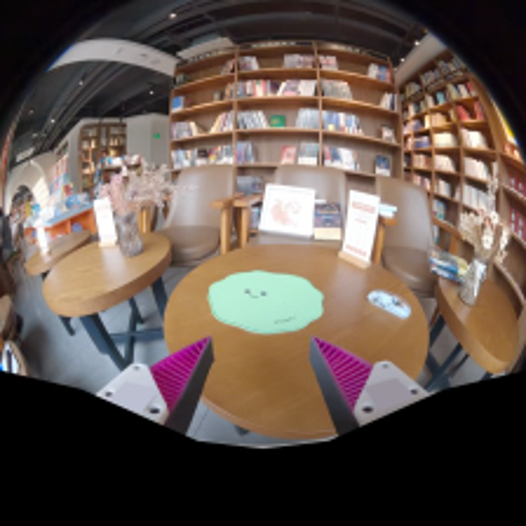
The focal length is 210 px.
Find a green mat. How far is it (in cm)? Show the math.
Position in the image: (264, 299)
Endpoints: (210, 301), (322, 301)
Apparent size = 322 - 210 = 112 px
Actual size ≈ 24.2 cm
Depth = focal length * actual size / apparent size = 210 * 24.2 / 112 = 45.4 cm
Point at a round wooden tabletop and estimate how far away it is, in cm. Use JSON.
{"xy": [271, 353], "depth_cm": 30.4}
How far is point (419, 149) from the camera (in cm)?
224.0
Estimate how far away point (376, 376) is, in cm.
8.3
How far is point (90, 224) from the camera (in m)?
2.109
